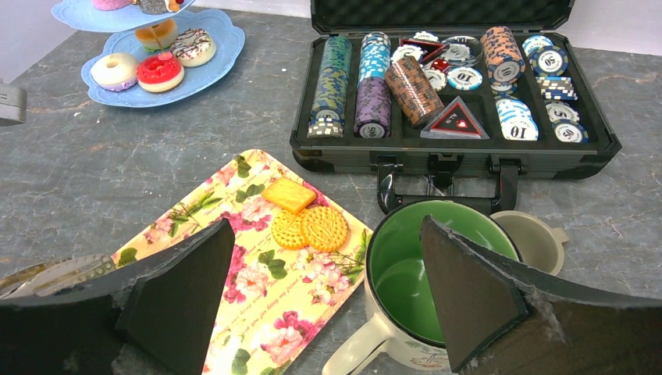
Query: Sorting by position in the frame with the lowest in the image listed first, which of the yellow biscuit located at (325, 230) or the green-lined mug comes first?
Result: the green-lined mug
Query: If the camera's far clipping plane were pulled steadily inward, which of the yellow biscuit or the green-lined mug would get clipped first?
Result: the yellow biscuit
